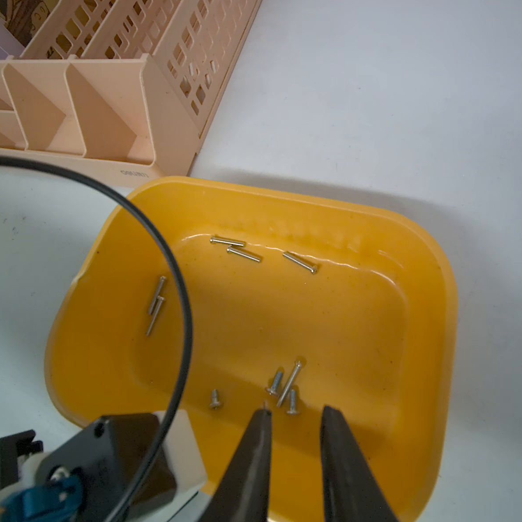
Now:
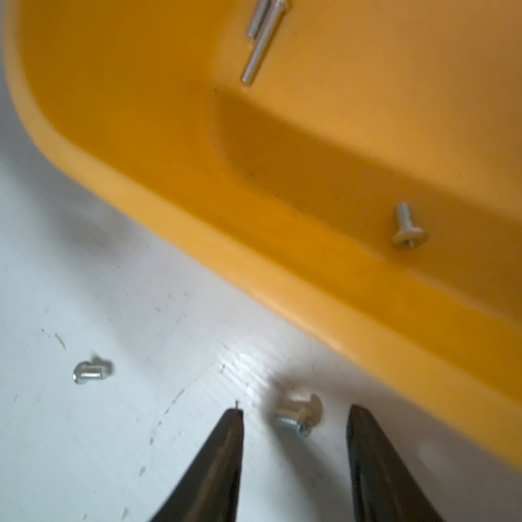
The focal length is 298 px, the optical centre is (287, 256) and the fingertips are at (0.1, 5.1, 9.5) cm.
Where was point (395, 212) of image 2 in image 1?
[211, 394]
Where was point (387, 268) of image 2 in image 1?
[210, 420]
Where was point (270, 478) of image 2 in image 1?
out of view
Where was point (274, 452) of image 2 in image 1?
out of view
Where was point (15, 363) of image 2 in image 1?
out of view
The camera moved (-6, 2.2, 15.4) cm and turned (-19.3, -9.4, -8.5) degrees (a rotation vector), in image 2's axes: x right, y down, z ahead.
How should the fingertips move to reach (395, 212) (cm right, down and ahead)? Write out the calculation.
In image 1: (211, 394)
Lens distortion: small
Without the rotation = (211, 394) rotated by (19.3, 9.4, 8.5) degrees = (255, 275)
Parallax in x = 255 - 395 = -140 px
Pixels from centre = 255 - 287 = -32 px
Depth = (focal length * move right - pixels from centre * move ahead) / parallax = (298 * (-6) - (-32) * 15.4) / (-140) = (-1788 - (-492.8)) / (-140) = -1295.2 / (-140) = 9.3 cm
Right of the camera = (x - centre x) * depth / focal length = (395 - 287) * 9.3 / 298 = 3.4 cm
Down from the camera = (y - centre y) * depth / focal length = (212 - 256) * 9.3 / 298 = -1.4 cm
From the fingertips = (right, down, depth) - fingertips = (3.4, -1.4, 9.3) - (0.1, 5.1, 9.5) = (3.3, -6.5, -0.2) cm
Between the fingers? no
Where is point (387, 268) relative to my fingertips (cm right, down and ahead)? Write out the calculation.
In image 1: (210, 420)
Lens distortion: small
Without the rotation = (210, 420) rotated by (19.3, 9.4, 8.5) degrees = (253, 296)
Parallax in x = 253 - 387 = -134 px
Pixels from centre = 253 - 287 = -34 px
Depth = (focal length * move right - pixels from centre * move ahead) / parallax = (298 * (-6) - (-34) * 15.4) / (-134) = (-1788 - (-523.6)) / (-134) = -1264.4 / (-134) = 9.4 cm
Right of the camera = (x - centre x) * depth / focal length = (387 - 287) * 9.4 / 298 = 3.2 cm
Down from the camera = (y - centre y) * depth / focal length = (268 - 256) * 9.4 / 298 = 0.4 cm
From the fingertips = (right, down, depth) - fingertips = (3.2, 0.4, 9.4) - (0.1, 5.1, 9.5) = (3.1, -4.7, -0.1) cm
Between the fingers? no
